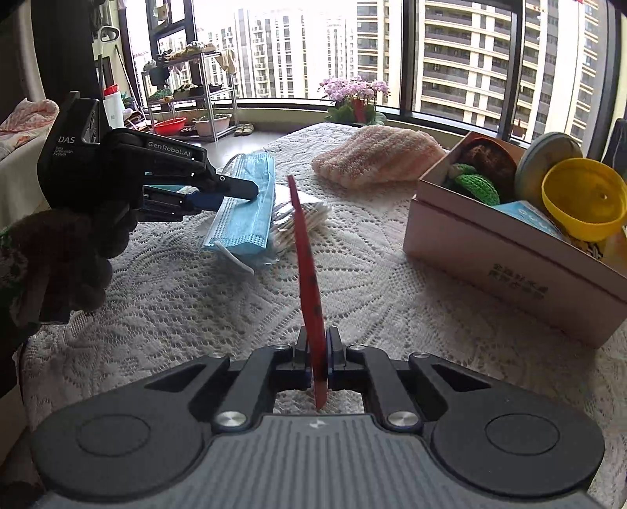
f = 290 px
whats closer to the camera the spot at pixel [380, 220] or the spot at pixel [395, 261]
the spot at pixel [395, 261]
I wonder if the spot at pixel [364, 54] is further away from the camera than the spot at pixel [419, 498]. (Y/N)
Y
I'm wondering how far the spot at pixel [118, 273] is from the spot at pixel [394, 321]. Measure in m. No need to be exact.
about 0.25 metres
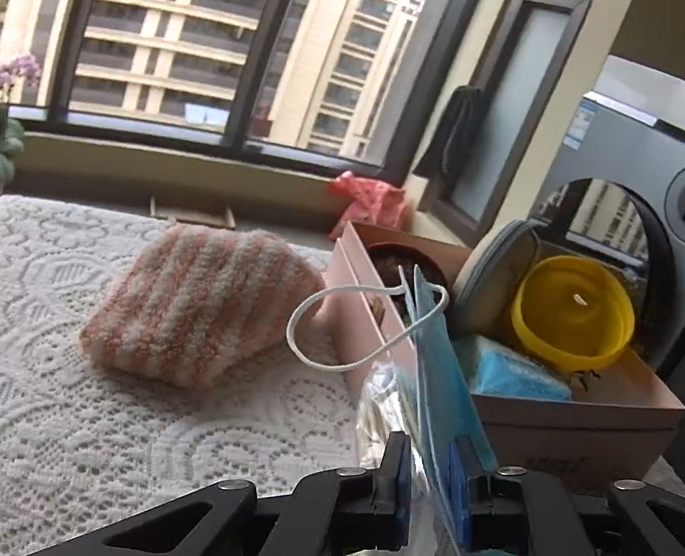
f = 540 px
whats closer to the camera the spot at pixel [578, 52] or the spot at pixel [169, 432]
the spot at pixel [169, 432]
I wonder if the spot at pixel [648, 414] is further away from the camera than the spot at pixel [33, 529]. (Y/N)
Y
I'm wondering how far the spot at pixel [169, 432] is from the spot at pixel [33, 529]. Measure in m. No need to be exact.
about 0.09 metres
